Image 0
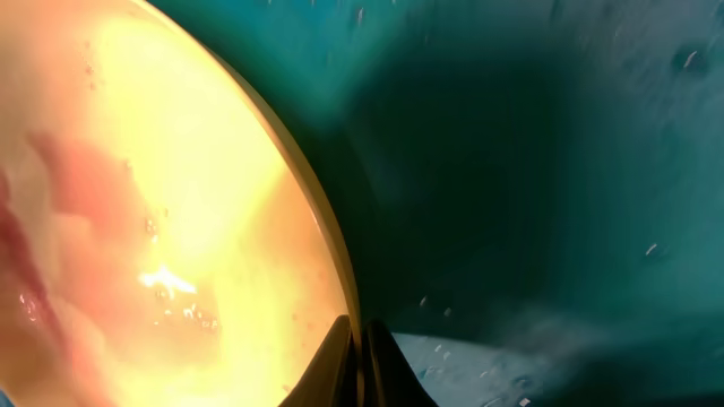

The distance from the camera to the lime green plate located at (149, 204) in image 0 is 11.9 cm.
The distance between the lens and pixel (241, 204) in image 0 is 10.5 cm.
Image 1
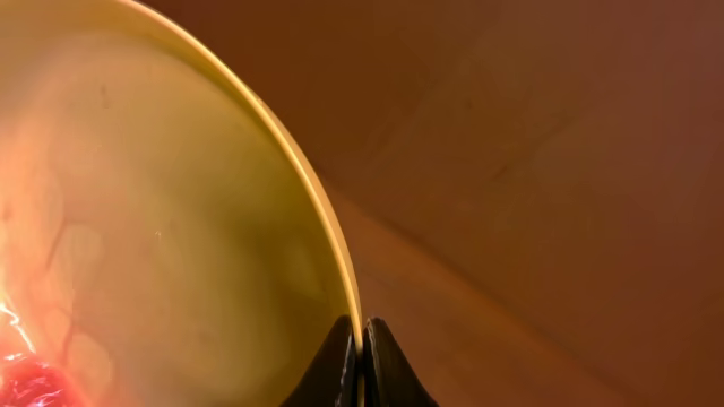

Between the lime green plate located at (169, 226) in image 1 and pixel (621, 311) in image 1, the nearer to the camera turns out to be the lime green plate located at (169, 226) in image 1.
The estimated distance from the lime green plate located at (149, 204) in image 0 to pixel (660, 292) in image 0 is 13.9 cm.
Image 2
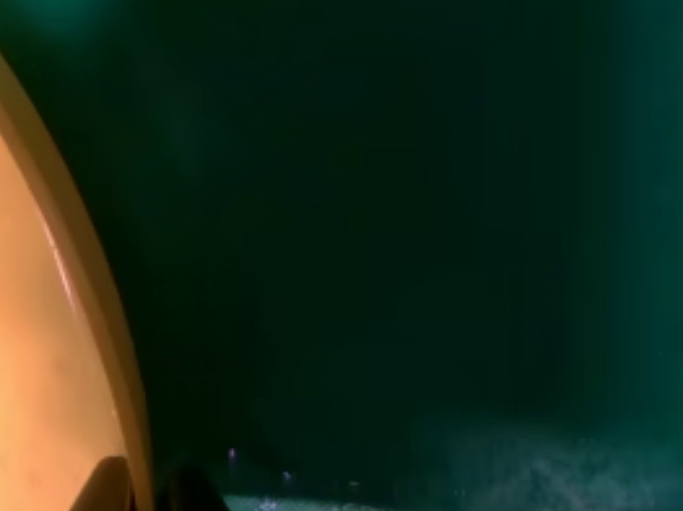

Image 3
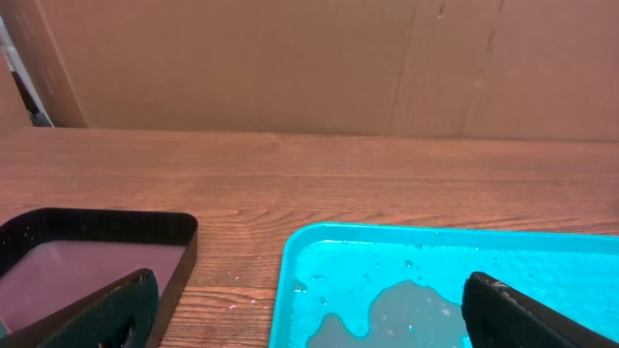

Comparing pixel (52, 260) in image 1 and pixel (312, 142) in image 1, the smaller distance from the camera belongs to pixel (52, 260) in image 1.
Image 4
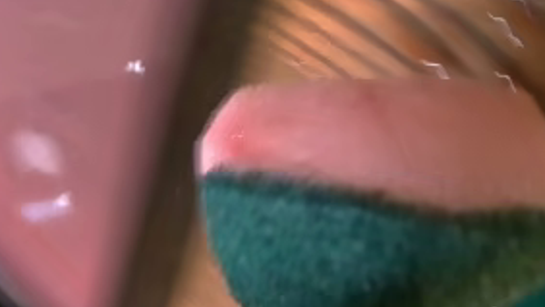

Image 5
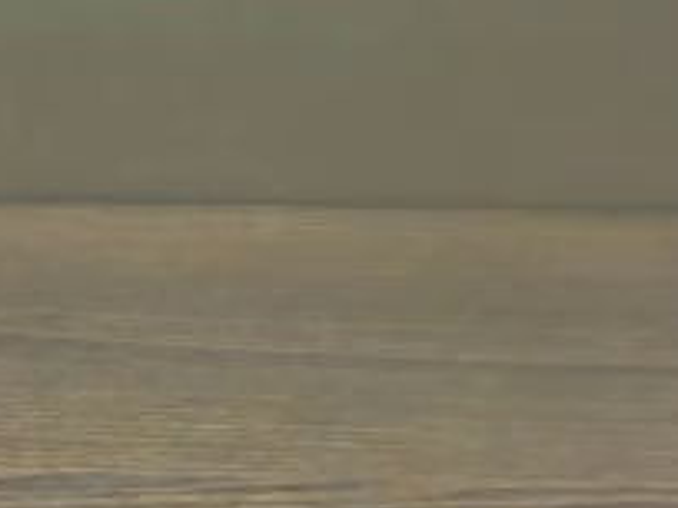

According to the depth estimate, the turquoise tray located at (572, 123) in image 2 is 8.4 cm from the camera.
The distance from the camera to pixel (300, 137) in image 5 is 60.9 cm.
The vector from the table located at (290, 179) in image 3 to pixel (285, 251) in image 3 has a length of 17.3 cm.
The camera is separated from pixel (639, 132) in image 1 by 39.0 cm.
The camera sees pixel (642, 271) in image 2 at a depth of 8.8 cm.
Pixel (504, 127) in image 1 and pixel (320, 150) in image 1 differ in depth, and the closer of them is pixel (504, 127) in image 1.
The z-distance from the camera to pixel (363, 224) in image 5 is 61.4 cm.
